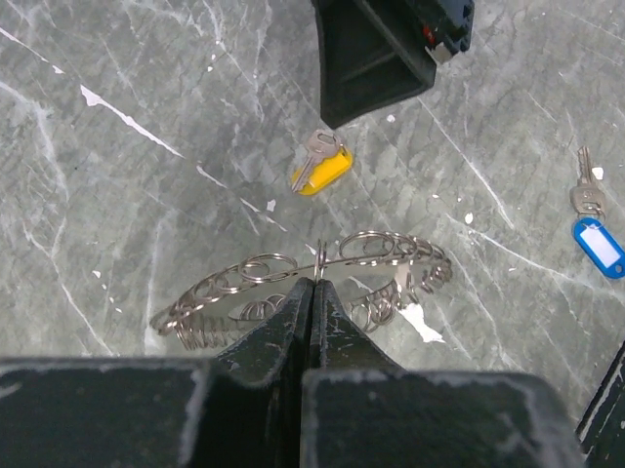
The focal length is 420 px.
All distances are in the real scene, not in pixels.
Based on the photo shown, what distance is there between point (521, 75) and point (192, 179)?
26.6 cm

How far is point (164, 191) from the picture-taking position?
310 mm

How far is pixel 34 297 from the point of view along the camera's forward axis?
0.968 ft

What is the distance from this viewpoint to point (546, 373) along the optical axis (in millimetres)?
273

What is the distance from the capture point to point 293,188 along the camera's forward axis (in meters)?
0.31

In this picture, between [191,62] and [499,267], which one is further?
[191,62]

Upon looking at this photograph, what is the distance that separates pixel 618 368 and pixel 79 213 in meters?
0.39

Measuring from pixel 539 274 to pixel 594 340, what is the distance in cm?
5.7

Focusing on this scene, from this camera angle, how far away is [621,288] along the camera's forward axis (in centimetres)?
28.3

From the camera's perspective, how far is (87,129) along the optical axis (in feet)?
1.06

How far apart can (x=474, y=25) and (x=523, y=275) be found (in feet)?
0.67

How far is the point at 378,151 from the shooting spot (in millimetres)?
311

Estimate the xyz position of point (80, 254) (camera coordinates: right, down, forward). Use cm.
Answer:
(-16.1, 1.5, 30.1)

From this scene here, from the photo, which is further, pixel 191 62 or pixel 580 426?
pixel 191 62

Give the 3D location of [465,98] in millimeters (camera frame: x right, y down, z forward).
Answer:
(118, -104, 319)

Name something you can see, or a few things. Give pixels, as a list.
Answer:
- keyring (243, 283)

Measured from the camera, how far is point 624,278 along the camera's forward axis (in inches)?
11.20
